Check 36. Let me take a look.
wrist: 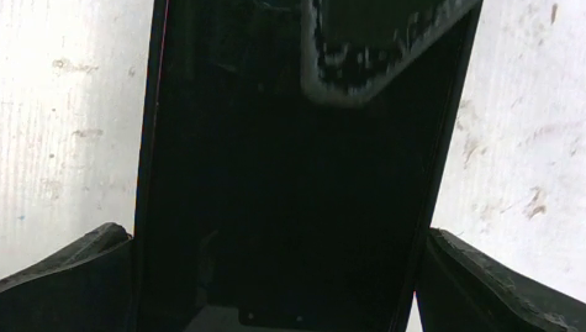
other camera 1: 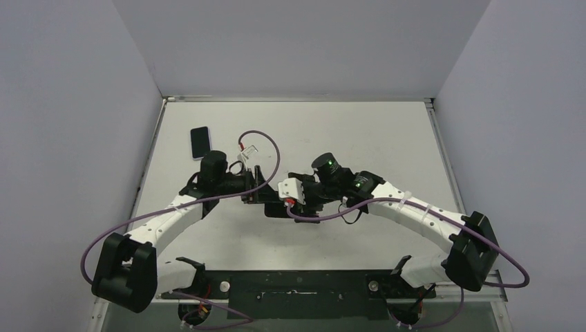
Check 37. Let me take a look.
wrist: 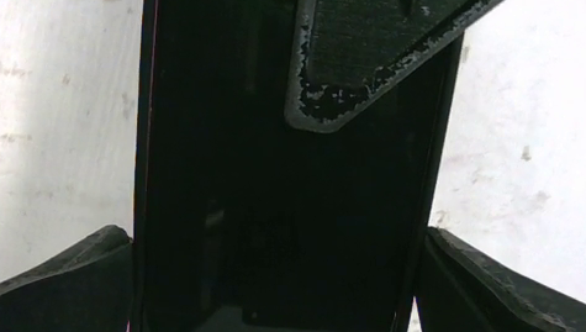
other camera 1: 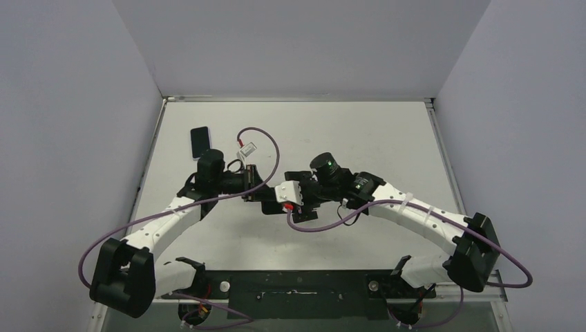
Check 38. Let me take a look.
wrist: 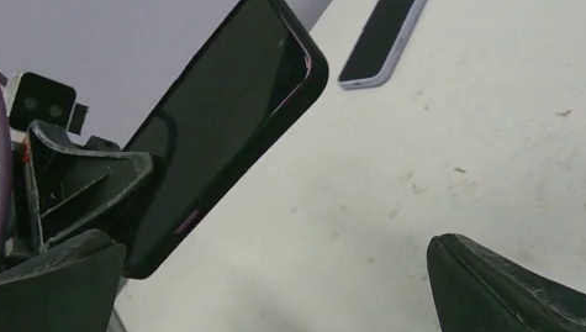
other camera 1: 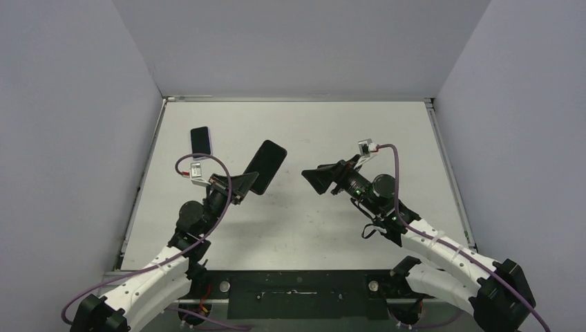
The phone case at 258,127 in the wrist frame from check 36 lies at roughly 12.8 cm from the camera.
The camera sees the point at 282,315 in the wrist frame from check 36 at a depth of 14.0 cm.
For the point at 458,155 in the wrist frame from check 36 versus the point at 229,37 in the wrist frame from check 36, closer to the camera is the point at 229,37 in the wrist frame from check 36.
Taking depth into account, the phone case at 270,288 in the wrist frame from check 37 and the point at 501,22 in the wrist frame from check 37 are 33.1 cm apart.
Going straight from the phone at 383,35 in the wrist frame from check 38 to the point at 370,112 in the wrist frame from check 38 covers 11.2 cm.
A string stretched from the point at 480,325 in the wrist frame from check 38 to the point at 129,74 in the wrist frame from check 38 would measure 68.8 cm.
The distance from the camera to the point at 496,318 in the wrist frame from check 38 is 10.5 cm.
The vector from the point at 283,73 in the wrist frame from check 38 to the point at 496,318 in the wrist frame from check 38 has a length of 14.1 cm.
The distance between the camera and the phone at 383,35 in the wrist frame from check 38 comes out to 64.5 cm.
